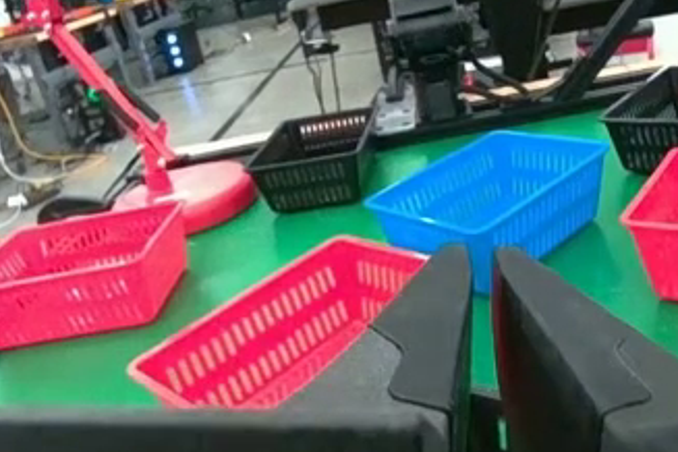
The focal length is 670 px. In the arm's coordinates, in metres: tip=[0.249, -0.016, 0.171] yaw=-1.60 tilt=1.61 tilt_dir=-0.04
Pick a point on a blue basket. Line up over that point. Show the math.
Blue basket: at (455, 198)
Spot straight below the gripper: below the image
Error right in the image ~ -0.009 m
Error up in the image ~ 0.395 m
Image right, in the arm's axes = (cos(yaw), sin(yaw)) = (cos(-1.60), sin(-1.60)) = (-0.029, -1.000)
Image up, in the arm's axes = (-sin(yaw), cos(yaw)) = (1.000, -0.029)
Move = error right * image right + error up * image up = -0.009 * (-0.029, -1.000) + 0.395 * (1.000, -0.029) = (0.395, -0.002) m
New position = tip + move = (0.249, -0.016) + (0.395, -0.002) = (0.644, -0.018) m
Length of the move = sqrt(0.395**2 + (-0.002)**2) = 0.395 m
Lined up already (within 0.02 m)? 0.395 >= 0.02, so no
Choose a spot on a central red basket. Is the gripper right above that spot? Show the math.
Central red basket: at (241, 359)
Spot straight below the gripper: below the image
Error right in the image ~ -0.140 m
Error up in the image ~ 0.224 m
Image right, in the arm's axes = (cos(yaw), sin(yaw)) = (cos(-1.60), sin(-1.60)) = (-0.029, -1.000)
Image up, in the arm's axes = (-sin(yaw), cos(yaw)) = (1.000, -0.029)
Move = error right * image right + error up * image up = -0.140 * (-0.029, -1.000) + 0.224 * (1.000, -0.029) = (0.228, 0.134) m
New position = tip + move = (0.249, -0.016) + (0.228, 0.134) = (0.477, 0.118) m
Length of the move = sqrt(0.228**2 + 0.134**2) = 0.264 m
Lined up (within 0.02 m)? 0.264 >= 0.02, so no
